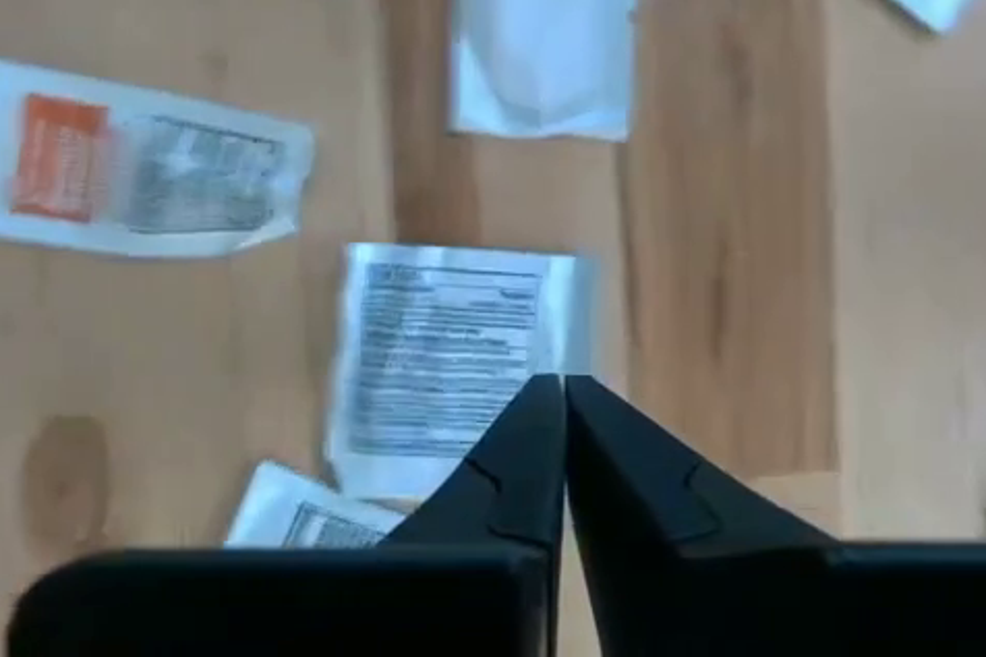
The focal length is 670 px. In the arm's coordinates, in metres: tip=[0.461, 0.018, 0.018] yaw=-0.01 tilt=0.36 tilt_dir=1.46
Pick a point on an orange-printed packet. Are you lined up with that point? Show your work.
Orange-printed packet: at (131, 156)
Going straight down, the gripper lands at: (554, 376)
Offset right in the image ~ -0.079 m
Offset up in the image ~ 0.041 m
Image right, in the arm's axes = (cos(yaw), sin(yaw)) = (cos(-0.01), sin(-0.01)) = (1.000, -0.010)
Image up, in the arm's axes = (-sin(yaw), cos(yaw)) = (0.010, 1.000)
Move = offset right * image right + offset up * image up = -0.079 * (1.000, -0.010) + 0.041 * (0.010, 1.000) = (-0.079, 0.042) m
Goal = tip + move = (0.461, 0.018) + (-0.079, 0.042) = (0.382, 0.060) m
Length of the move = sqrt((-0.079)**2 + 0.042**2) = 0.089 m
Lined up (within 0.02 m)? 0.089 >= 0.02, so no
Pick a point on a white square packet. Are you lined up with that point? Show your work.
White square packet: at (450, 359)
Going straight down, the gripper lands at: (554, 376)
Offset right in the image ~ -0.020 m
Offset up in the image ~ 0.003 m
Image right, in the arm's axes = (cos(yaw), sin(yaw)) = (cos(-0.01), sin(-0.01)) = (1.000, -0.010)
Image up, in the arm's axes = (-sin(yaw), cos(yaw)) = (0.010, 1.000)
Move = offset right * image right + offset up * image up = -0.020 * (1.000, -0.010) + 0.003 * (0.010, 1.000) = (-0.020, 0.003) m
Goal = tip + move = (0.461, 0.018) + (-0.020, 0.003) = (0.441, 0.021) m
Length of the move = sqrt((-0.020)**2 + 0.003**2) = 0.02022 m
Lined up (within 0.02 m)? 0.02022 >= 0.02, so no
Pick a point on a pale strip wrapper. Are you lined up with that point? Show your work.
Pale strip wrapper: at (543, 15)
Going straight down, the gripper lands at: (554, 376)
Offset right in the image ~ -0.003 m
Offset up in the image ~ 0.069 m
Image right, in the arm's axes = (cos(yaw), sin(yaw)) = (cos(-0.01), sin(-0.01)) = (1.000, -0.010)
Image up, in the arm's axes = (-sin(yaw), cos(yaw)) = (0.010, 1.000)
Move = offset right * image right + offset up * image up = -0.003 * (1.000, -0.010) + 0.069 * (0.010, 1.000) = (-0.002, 0.069) m
Goal = tip + move = (0.461, 0.018) + (-0.002, 0.069) = (0.459, 0.087) m
Length of the move = sqrt((-0.002)**2 + 0.069**2) = 0.069 m
Lined up (within 0.02 m)? 0.069 >= 0.02, so no
